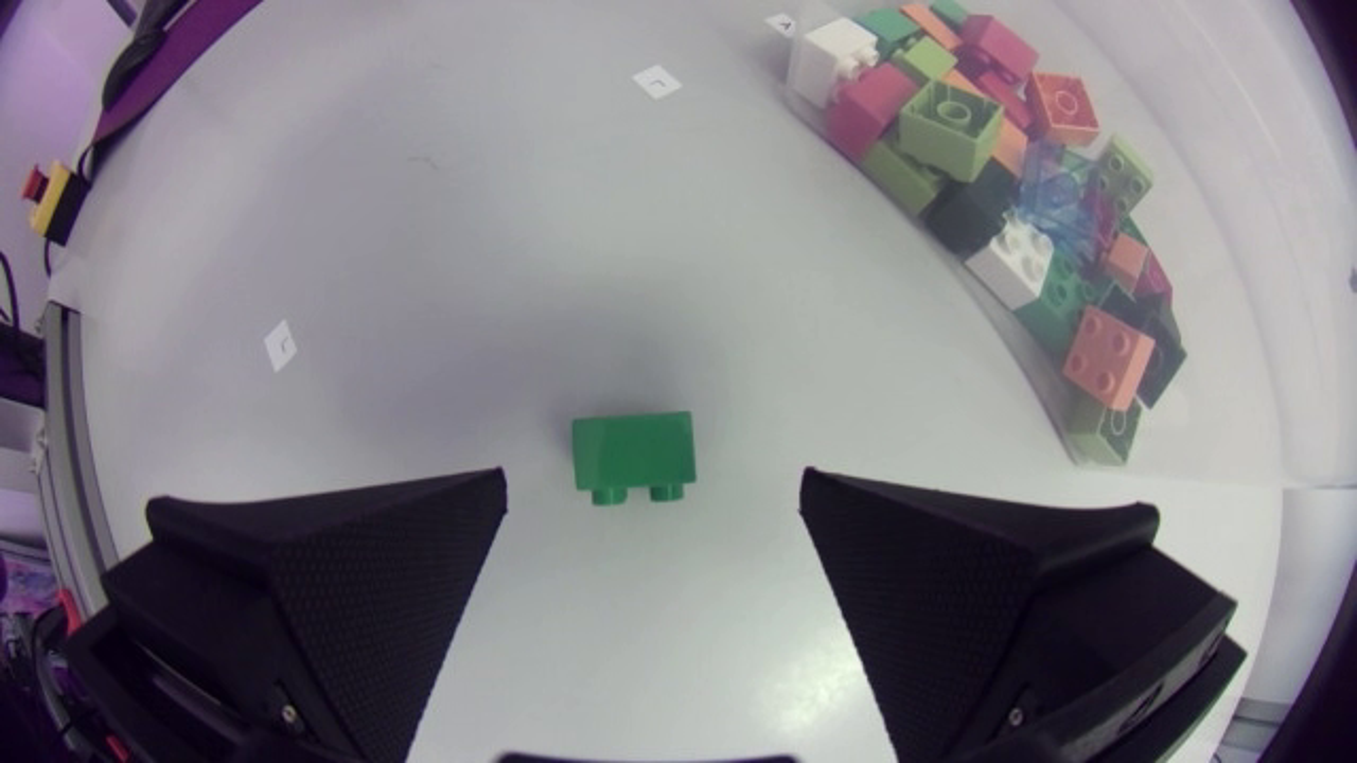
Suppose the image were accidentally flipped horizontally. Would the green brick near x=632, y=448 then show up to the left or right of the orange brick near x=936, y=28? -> right
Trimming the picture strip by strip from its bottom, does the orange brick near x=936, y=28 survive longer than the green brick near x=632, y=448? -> yes
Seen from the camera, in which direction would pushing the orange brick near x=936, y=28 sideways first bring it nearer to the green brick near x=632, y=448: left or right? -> left
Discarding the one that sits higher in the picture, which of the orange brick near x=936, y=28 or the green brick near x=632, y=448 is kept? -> the green brick
